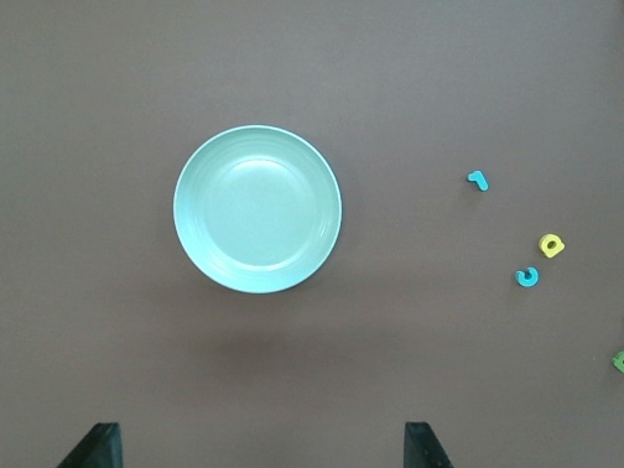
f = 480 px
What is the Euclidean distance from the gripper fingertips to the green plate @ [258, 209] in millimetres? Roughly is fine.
436 mm

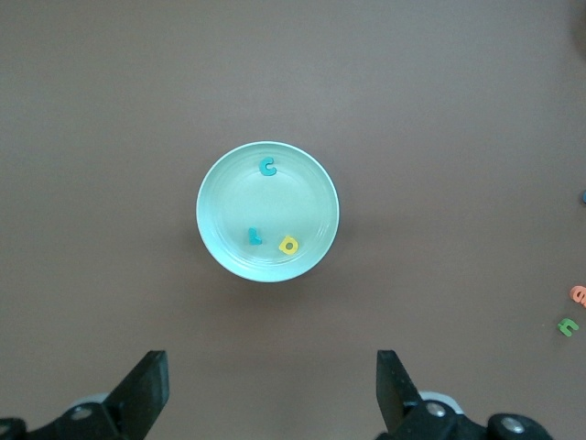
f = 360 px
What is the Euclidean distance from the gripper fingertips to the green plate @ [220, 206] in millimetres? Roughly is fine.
365 mm

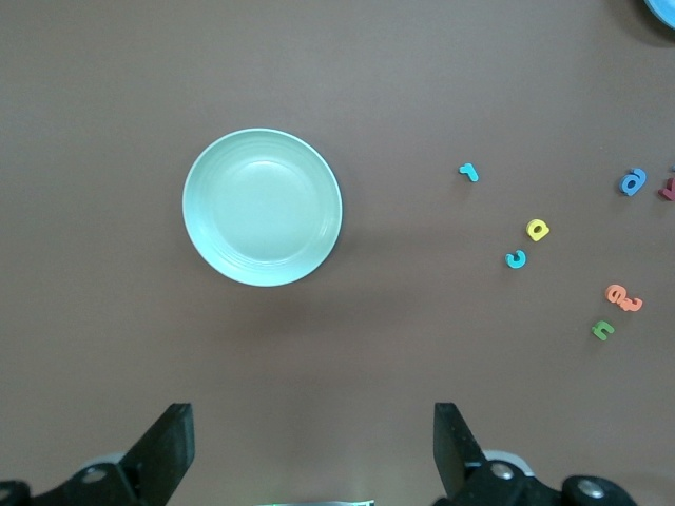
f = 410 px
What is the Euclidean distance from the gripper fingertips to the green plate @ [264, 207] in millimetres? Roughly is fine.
395 mm

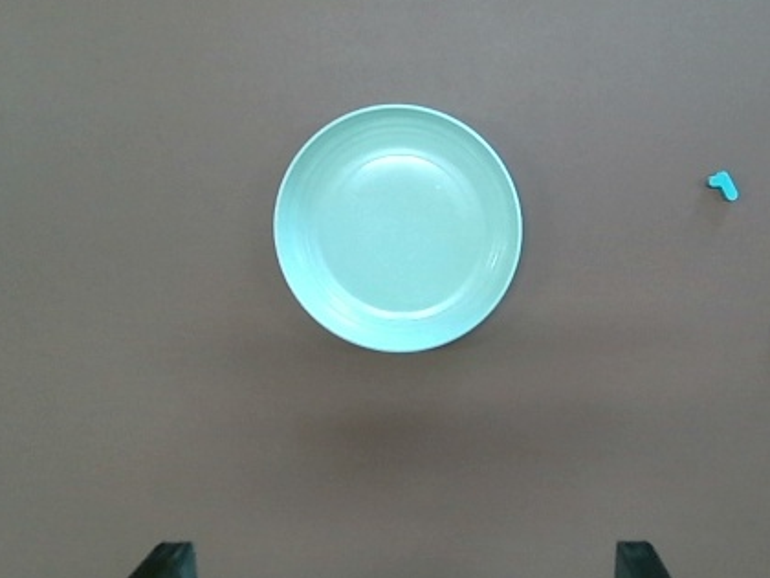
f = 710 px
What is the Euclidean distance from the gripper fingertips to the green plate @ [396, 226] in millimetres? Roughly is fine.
438 mm

